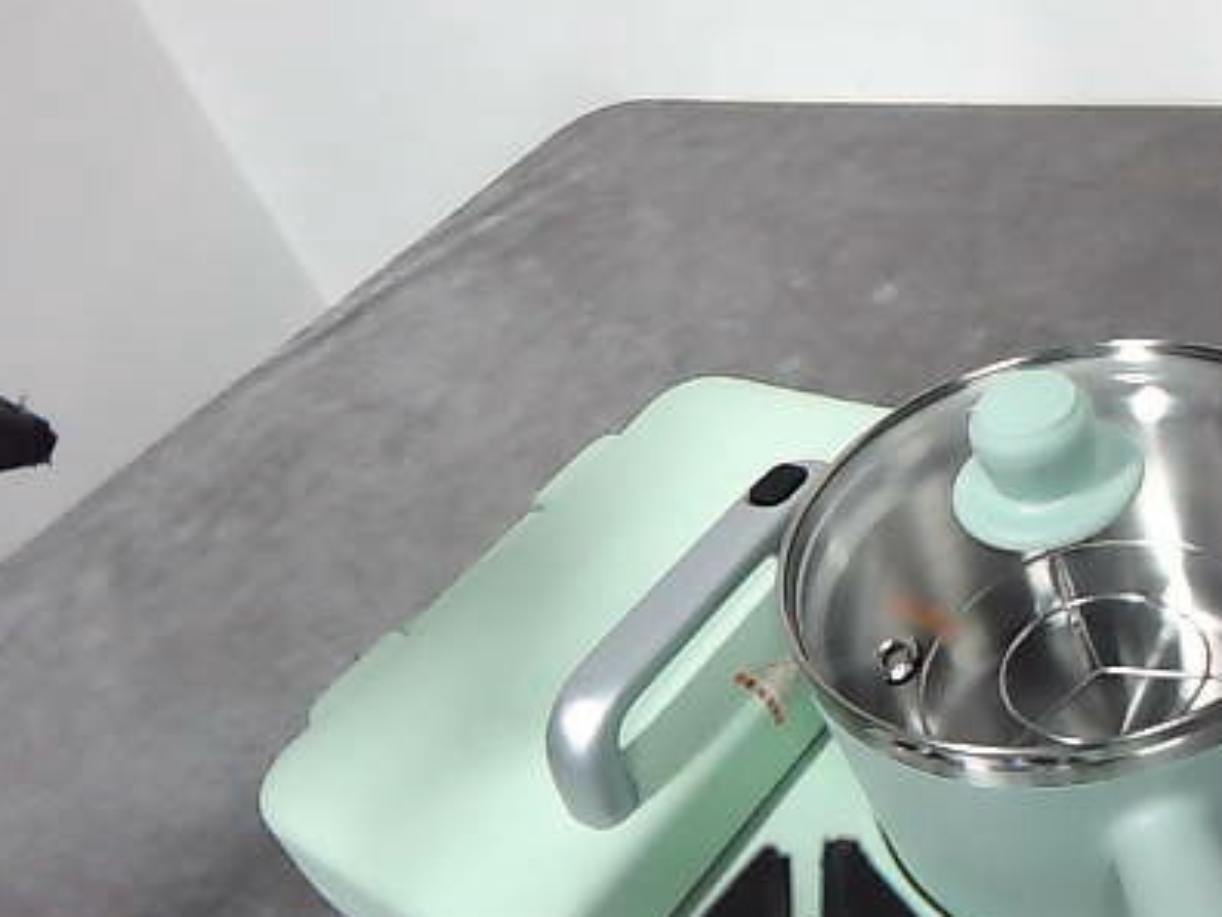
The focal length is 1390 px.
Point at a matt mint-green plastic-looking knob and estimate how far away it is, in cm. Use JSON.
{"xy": [1053, 470], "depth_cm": 33.6}
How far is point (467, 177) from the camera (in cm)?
134.0
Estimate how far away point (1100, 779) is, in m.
0.317
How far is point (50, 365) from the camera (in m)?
1.475
